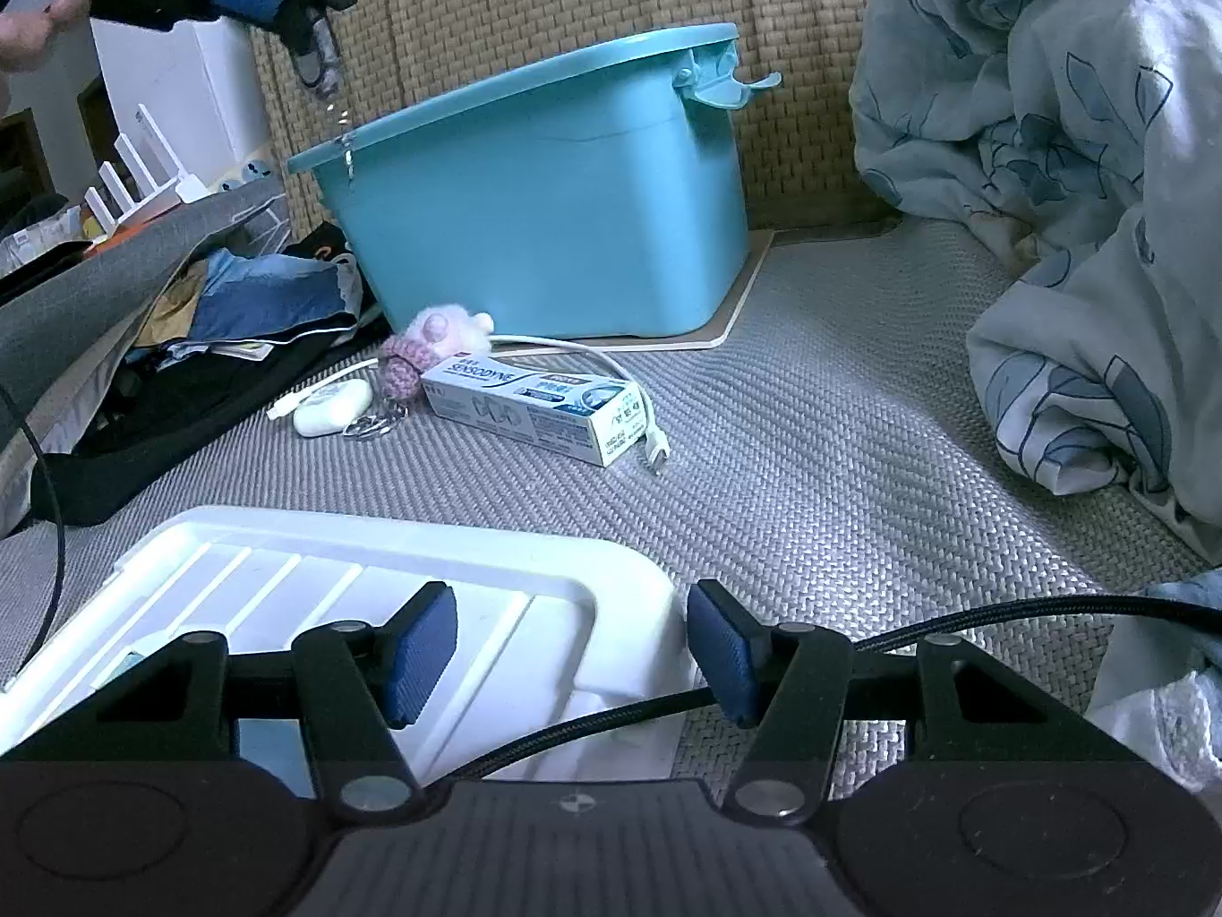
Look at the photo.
- Determine the physical width of the toothpaste box located at <586, 416>.
- 0.032 m.
- When you look at this picture and think about how far things are from the camera, which would you say is nearer, the turquoise bin located at <567, 194> or the toothpaste box located at <586, 416>?
- The toothpaste box.
